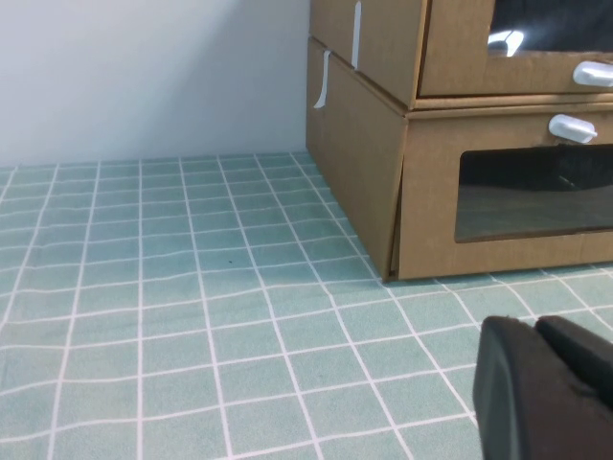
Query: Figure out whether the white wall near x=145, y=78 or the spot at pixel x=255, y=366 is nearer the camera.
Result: The spot at pixel x=255, y=366.
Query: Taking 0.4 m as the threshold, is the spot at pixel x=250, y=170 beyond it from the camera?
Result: Yep.
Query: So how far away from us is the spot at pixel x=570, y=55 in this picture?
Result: 0.440 m.
